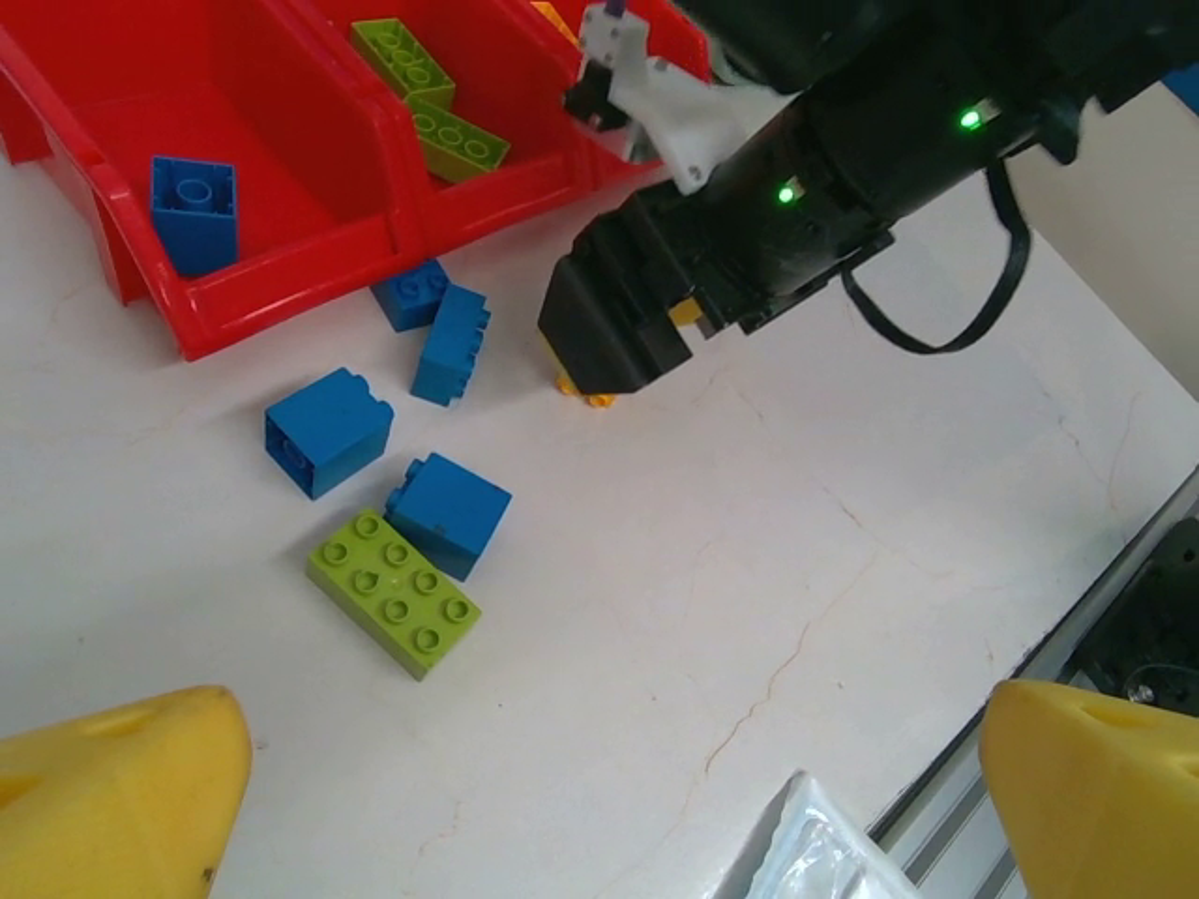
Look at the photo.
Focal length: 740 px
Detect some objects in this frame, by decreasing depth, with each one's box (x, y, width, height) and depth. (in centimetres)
- lime green toy brick: [350, 19, 105, 92], 42.8 cm
- lime green toy brick: [408, 97, 102, 87], 40.8 cm
- red plastic bin: [0, 0, 631, 360], 36.0 cm
- blue toy brick: [371, 260, 79, 72], 35.0 cm
- blue toy brick: [410, 285, 81, 121], 33.1 cm
- blue toy brick: [152, 157, 86, 120], 30.7 cm
- clear plastic package: [714, 772, 204, 127], 30.5 cm
- blue toy brick: [384, 453, 127, 128], 29.1 cm
- blue toy brick: [264, 369, 129, 131], 29.0 cm
- lime green toy brick: [307, 509, 174, 171], 28.0 cm

